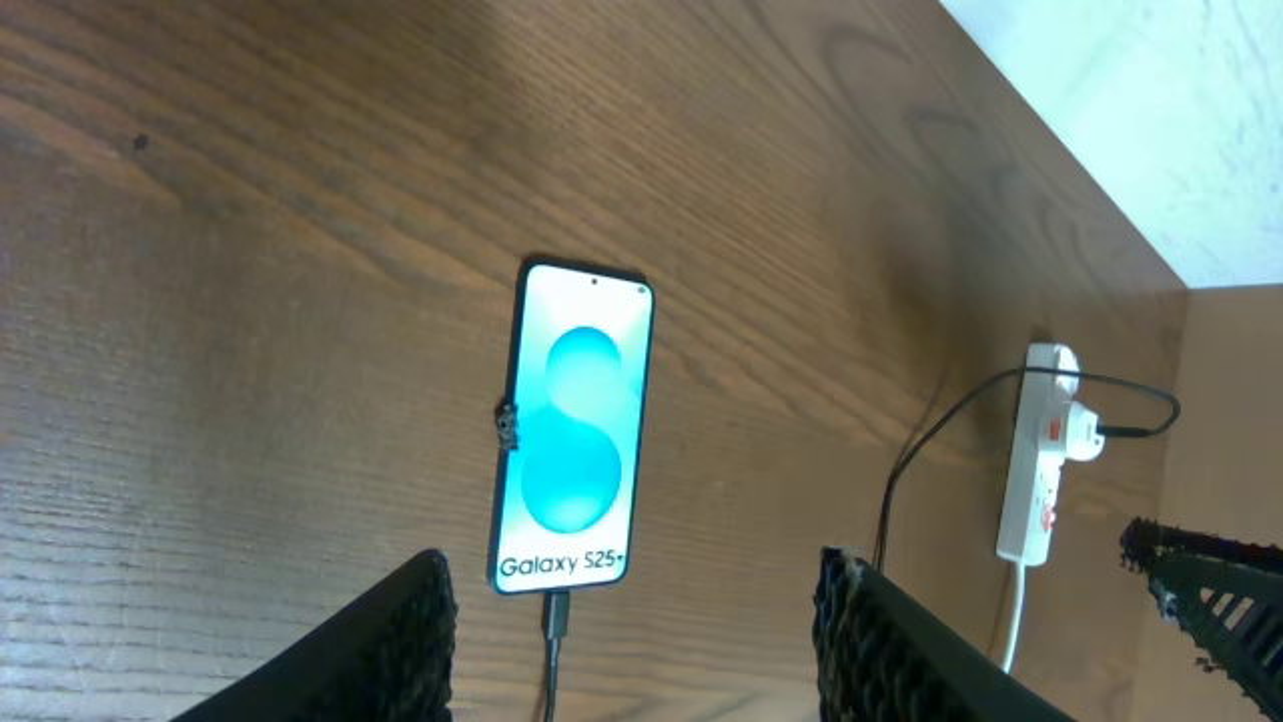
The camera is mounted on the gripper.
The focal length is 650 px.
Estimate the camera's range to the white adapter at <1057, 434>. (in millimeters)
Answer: around 566 millimeters
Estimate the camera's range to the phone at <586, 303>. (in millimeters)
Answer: around 320 millimeters
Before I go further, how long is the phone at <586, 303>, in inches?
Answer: around 6.3 inches
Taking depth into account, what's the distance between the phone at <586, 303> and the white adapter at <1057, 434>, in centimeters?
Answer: around 46.9 centimeters
